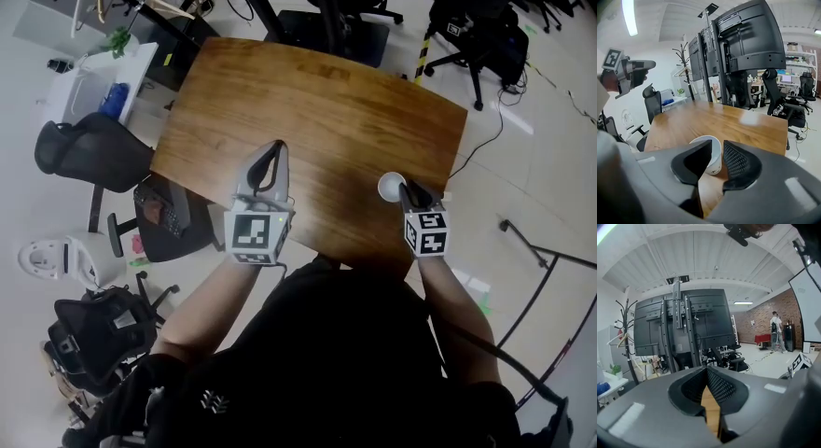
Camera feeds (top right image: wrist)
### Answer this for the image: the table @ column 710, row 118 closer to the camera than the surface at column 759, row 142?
no

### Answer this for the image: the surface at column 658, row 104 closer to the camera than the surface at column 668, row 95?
yes

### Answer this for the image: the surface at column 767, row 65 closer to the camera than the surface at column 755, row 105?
yes

